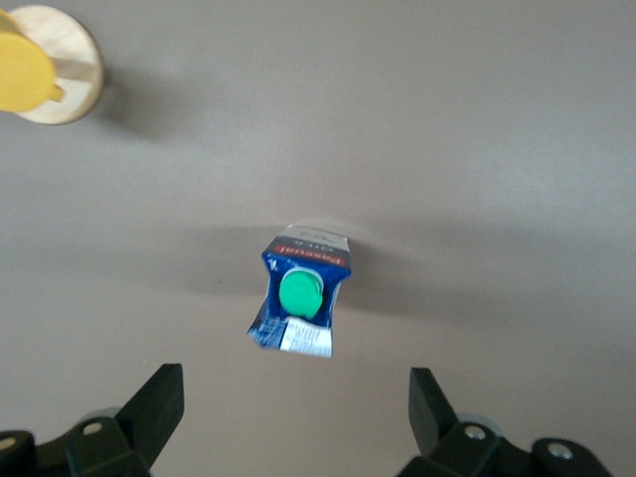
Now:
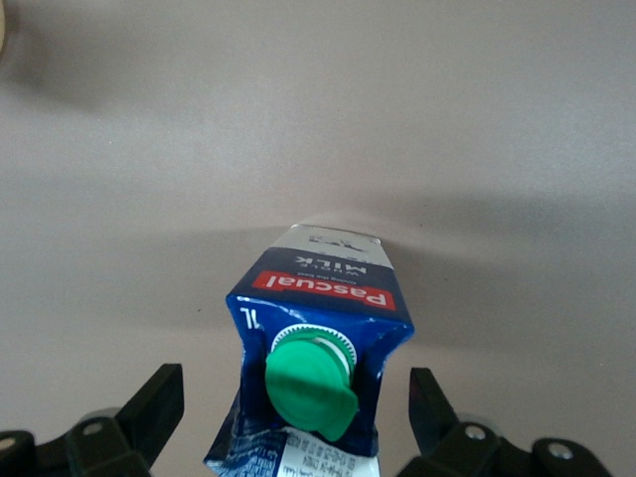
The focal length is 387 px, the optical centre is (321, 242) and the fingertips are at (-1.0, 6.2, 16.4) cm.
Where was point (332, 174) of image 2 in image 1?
[317, 193]
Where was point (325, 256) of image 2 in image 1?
[310, 242]
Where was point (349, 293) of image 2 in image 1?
[321, 257]
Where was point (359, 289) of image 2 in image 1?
[327, 256]
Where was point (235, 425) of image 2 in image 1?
[263, 314]
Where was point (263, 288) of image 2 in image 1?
[278, 252]
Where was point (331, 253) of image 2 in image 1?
[313, 241]
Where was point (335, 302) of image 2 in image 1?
[315, 260]
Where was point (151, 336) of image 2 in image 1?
[184, 299]
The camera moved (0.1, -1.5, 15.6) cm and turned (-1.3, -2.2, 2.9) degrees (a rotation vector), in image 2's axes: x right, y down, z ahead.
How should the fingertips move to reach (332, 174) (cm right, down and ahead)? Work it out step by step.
In image 1: (317, 193)
Lens distortion: small
Corrected for the turn = (317, 193) rotated by (1.3, 2.2, -2.9) degrees = (329, 184)
Parallax in y = 184 − 174 = 10 px
Pixels from centre = 184 − 242 = -58 px
Depth = (focal length × move down − pixels from centre × move ahead) / parallax = (387 × (-1.5) − (-58) × 15.6) / 10 = (-580.5 − (-904.8)) / 10 = 324.3 / 10 = 32.4 cm
Right of the camera = (x − centre x) × depth / focal length = (332 − 321) × 32.4 / 387 = 0.9 cm
Down from the camera = (y − centre y) × depth / focal length = (174 − 242) × 32.4 / 387 = -5.7 cm
Offset = (right, down, depth) − fingertips = (0.9, -5.7, 32.4) − (-1.0, 6.2, 16.4) = (1.9, -11.9, 16.0) cm
Between the fingers? no
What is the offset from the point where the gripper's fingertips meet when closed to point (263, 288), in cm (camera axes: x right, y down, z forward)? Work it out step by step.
In image 1: (278, 252)
Lens distortion: small
Corrected for the turn = (278, 252) rotated by (1.3, 2.2, -2.9) degrees = (293, 245)
Parallax in y = 245 − 288 = -43 px
Pixels from centre = 245 − 242 = 3 px
Depth = (focal length × move down − pixels from centre × move ahead) / parallax = (387 × (-1.5) − 3 × 15.6) / (-43) = (-580.5 − 46.8) / (-43) = -627.3 / (-43) = 14.6 cm
Right of the camera = (x − centre x) × depth / focal length = (263 − 321) × 14.6 / 387 = -2.2 cm
Down from the camera = (y − centre y) × depth / focal length = (288 − 242) × 14.6 / 387 = 1.7 cm
Offset = (right, down, depth) − fingertips = (-2.2, 1.7, 14.6) − (-1.0, 6.2, 16.4) = (-1.2, -4.5, -1.8) cm
Between the fingers? no
